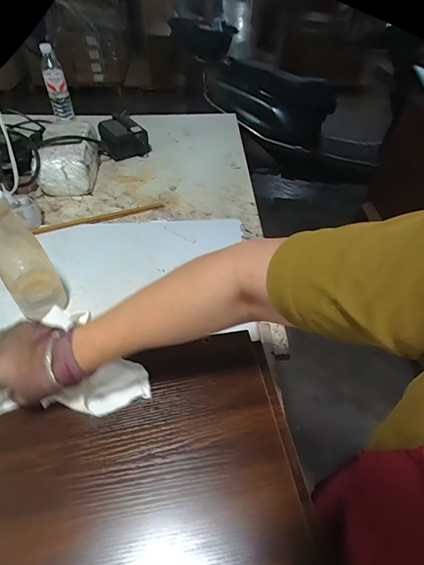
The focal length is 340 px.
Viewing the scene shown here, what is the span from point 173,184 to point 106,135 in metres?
0.303

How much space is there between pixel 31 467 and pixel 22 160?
2.804 feet

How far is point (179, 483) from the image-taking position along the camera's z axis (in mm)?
351

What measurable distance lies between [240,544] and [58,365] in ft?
0.798

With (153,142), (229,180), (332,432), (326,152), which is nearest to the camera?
(229,180)

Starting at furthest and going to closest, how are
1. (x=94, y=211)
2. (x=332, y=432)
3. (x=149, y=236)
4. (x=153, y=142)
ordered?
(x=332, y=432)
(x=153, y=142)
(x=94, y=211)
(x=149, y=236)

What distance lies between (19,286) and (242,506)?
0.428 meters

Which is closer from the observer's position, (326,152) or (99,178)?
(99,178)

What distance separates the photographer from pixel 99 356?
340 millimetres

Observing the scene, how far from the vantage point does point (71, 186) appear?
863mm

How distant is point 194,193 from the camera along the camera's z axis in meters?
0.914

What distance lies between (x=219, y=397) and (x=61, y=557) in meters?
0.210

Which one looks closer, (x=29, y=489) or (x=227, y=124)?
(x=29, y=489)

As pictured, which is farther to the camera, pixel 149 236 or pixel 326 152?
pixel 326 152

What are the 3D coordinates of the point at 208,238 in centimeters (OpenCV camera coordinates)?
(-0.7, -9.7, 74.7)

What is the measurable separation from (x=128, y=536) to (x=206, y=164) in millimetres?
930

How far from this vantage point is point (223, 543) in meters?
0.317

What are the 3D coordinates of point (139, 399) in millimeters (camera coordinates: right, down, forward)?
(-88, 141, 409)

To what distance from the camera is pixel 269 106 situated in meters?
2.129

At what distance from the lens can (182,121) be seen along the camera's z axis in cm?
120.3

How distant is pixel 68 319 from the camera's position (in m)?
0.423

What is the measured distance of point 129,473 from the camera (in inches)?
14.04

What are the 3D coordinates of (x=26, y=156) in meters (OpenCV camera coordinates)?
(-0.507, -0.343, 0.929)
